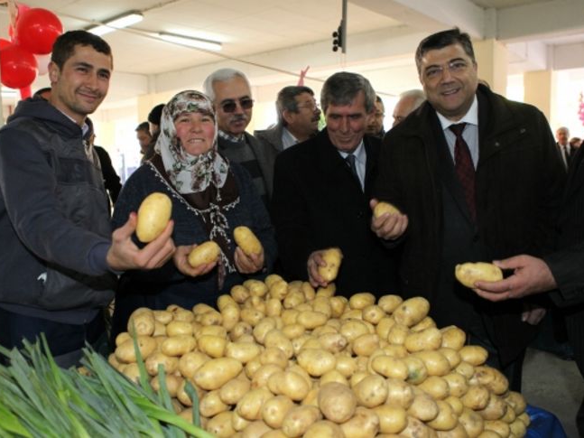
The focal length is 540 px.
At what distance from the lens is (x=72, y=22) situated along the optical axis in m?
7.71

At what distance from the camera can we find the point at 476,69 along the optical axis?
2.07 m

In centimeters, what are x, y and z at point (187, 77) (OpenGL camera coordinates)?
(-229, 311, -1192)

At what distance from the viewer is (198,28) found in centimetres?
837

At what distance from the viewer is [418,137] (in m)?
2.10

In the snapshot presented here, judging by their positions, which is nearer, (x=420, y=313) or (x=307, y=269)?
(x=420, y=313)

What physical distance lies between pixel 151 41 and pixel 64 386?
8850mm

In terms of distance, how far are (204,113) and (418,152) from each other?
85 cm

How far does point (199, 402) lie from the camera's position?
1277mm

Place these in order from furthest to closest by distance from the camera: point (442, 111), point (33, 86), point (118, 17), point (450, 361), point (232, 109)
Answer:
point (33, 86), point (118, 17), point (232, 109), point (442, 111), point (450, 361)

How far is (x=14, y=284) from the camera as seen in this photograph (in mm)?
1815

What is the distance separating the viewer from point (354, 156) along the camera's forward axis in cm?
244

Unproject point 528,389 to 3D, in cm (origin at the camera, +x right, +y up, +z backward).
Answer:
(165, -119, -368)

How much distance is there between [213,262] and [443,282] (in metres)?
0.87

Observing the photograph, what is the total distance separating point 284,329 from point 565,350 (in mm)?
3163

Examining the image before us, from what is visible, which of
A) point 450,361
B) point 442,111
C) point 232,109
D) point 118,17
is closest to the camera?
point 450,361

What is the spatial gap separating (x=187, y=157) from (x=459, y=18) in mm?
6235

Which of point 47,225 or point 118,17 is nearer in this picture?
point 47,225

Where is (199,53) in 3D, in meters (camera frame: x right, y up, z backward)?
(-1.76, 3.16, -10.38)

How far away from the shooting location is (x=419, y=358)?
130 centimetres

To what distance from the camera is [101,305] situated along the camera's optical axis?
201 centimetres

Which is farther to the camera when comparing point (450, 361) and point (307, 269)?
point (307, 269)

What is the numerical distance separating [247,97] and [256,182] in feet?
1.60
